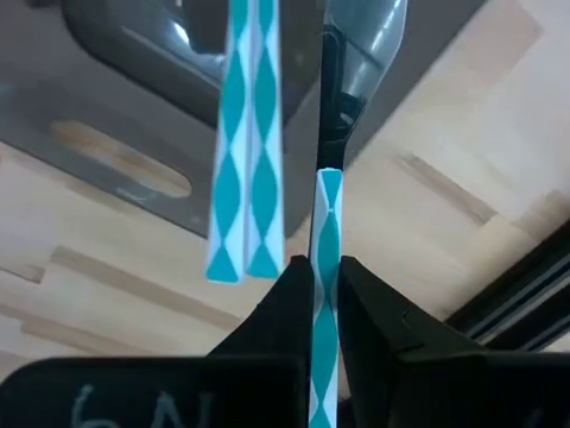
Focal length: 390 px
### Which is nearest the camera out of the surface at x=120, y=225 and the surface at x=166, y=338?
The surface at x=120, y=225 is nearer.

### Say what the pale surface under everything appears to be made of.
It appears to be made of light-coloured wood.

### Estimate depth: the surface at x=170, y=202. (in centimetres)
I'd say 24.4 centimeters.

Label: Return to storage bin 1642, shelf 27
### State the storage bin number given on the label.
The storage bin number is 1642.

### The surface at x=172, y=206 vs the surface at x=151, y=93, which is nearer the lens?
The surface at x=151, y=93 sits closer.

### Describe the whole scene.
A black gripper holds a slender item with a teal and white handle above a pale wooden surface. Two similar handles lie side by side to its left. Behind them are a flat grey board with a slot cut through it and a shiny dark object.

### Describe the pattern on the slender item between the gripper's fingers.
It has a row of teal diamond shapes against a white background.

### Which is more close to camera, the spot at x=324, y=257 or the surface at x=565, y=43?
Pretty sure it's the spot at x=324, y=257.

